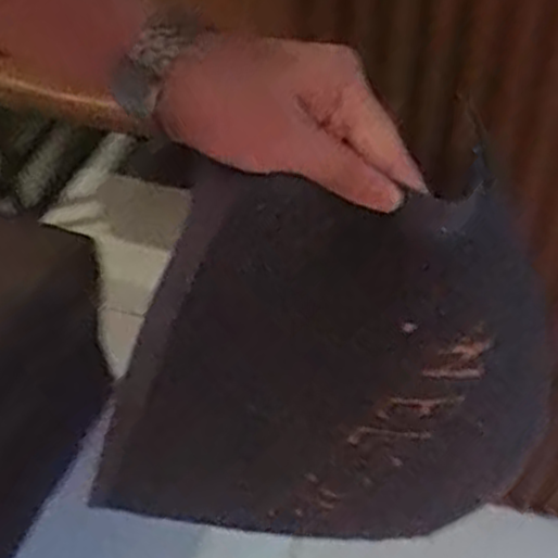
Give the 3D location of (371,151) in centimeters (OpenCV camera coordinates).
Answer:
(4.1, -5.7, 37.7)

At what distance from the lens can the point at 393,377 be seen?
0.486 meters

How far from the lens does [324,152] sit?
372 mm

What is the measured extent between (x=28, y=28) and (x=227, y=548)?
988 millimetres

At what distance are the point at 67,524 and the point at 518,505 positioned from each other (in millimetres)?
692

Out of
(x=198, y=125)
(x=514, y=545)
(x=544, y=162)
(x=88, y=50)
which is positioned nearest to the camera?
(x=198, y=125)

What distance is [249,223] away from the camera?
1.329 feet

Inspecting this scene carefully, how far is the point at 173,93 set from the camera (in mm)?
361

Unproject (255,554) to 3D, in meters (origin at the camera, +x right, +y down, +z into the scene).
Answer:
(-0.035, 0.410, 1.246)

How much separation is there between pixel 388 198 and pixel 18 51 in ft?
0.642

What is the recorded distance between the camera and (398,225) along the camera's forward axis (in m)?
0.395

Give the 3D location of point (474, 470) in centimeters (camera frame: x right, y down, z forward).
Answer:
(16.6, 16.2, 70.1)

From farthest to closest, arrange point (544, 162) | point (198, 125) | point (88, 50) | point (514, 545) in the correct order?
point (514, 545) > point (544, 162) > point (88, 50) > point (198, 125)

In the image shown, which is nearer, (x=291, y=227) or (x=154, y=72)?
(x=154, y=72)

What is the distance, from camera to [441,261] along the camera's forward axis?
15.93 inches

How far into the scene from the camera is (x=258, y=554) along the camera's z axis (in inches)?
49.12

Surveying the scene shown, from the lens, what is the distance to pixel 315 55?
1.219ft

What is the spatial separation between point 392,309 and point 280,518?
426mm

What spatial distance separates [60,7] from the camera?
0.412 m

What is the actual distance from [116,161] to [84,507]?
797 millimetres

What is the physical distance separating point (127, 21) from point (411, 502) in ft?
1.735

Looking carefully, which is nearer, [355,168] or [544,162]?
[355,168]

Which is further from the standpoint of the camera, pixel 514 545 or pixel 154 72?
pixel 514 545
